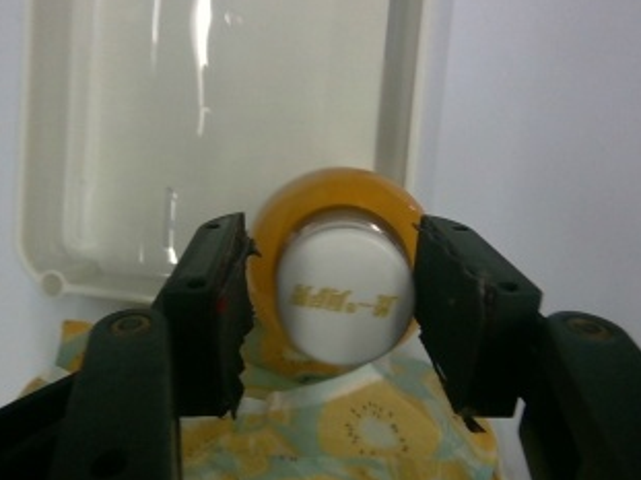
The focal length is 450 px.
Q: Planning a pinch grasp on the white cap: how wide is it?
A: 30 millimeters
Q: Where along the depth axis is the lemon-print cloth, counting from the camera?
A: 183 millimeters
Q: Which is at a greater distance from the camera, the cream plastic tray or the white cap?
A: the cream plastic tray
